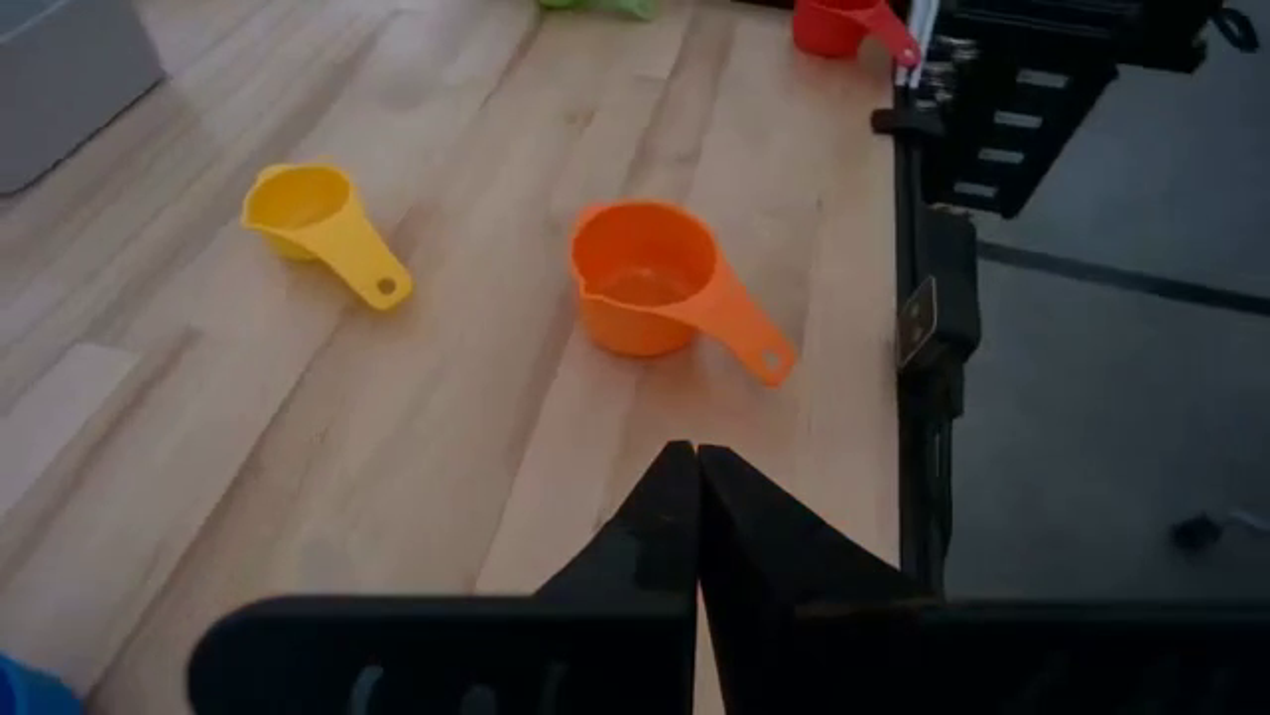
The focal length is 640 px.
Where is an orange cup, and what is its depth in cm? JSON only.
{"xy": [659, 286], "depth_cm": 40.9}
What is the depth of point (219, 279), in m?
0.403
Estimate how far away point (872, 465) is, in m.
0.348
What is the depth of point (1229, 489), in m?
1.277
